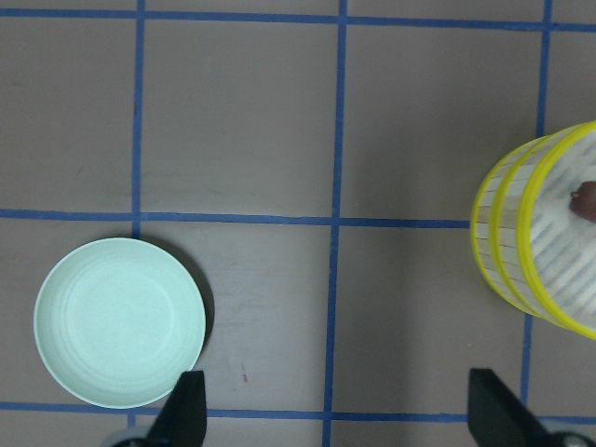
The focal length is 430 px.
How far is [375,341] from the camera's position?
530mm

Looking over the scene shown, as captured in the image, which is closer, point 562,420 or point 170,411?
point 170,411

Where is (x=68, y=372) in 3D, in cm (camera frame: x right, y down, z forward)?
(-27.8, 17.8, 51.1)

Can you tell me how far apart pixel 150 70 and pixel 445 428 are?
22.37 inches

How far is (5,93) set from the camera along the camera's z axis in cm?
51.7

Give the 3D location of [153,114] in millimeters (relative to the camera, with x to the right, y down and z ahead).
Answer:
(-179, -131, 518)

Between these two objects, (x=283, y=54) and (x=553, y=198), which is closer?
(x=553, y=198)

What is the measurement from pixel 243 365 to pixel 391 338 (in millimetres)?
185

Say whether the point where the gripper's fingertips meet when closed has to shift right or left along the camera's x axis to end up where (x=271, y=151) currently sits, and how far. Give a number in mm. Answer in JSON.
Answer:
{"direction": "left", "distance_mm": 49}

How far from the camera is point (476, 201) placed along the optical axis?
0.509 m

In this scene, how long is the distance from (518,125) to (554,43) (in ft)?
0.355

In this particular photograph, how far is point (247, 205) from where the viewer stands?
523 mm

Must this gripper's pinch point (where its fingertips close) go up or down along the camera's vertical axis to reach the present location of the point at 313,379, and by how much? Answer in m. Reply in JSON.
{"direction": "down", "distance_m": 0.135}

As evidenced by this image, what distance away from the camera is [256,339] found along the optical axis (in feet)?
1.736

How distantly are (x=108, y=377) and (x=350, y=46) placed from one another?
0.496 m

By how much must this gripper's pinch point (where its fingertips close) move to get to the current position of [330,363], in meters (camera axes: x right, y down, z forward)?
(0.023, 0.115, 0.370)

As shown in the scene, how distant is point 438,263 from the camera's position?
52.6cm

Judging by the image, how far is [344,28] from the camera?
0.517m

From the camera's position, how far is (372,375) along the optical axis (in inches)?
20.91

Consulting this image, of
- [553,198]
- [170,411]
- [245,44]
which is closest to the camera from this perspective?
[170,411]

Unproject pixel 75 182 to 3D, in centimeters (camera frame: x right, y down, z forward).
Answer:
(-27.4, -4.8, 52.0)

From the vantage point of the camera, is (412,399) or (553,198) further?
(412,399)

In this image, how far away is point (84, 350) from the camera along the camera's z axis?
52.2cm

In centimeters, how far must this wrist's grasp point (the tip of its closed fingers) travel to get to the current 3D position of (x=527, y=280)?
32.0

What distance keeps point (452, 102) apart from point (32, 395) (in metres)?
0.626

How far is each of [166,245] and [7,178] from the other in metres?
0.208

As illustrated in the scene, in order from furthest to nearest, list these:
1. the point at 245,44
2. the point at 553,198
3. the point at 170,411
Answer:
the point at 245,44, the point at 553,198, the point at 170,411
